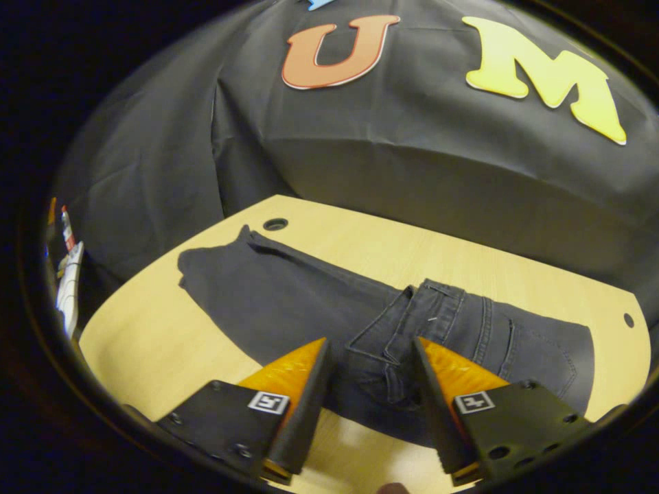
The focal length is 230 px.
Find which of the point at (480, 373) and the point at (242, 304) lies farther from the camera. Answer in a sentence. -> Between the point at (242, 304) and the point at (480, 373), the one that lies farther from the camera is the point at (242, 304).
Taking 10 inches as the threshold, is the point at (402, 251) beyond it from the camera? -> Yes
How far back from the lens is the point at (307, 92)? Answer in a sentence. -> The distance from the camera to the point at (307, 92) is 15.0 inches.
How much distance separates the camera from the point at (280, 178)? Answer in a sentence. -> The point at (280, 178) appears at a camera distance of 22.4 inches.
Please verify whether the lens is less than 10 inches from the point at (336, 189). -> No
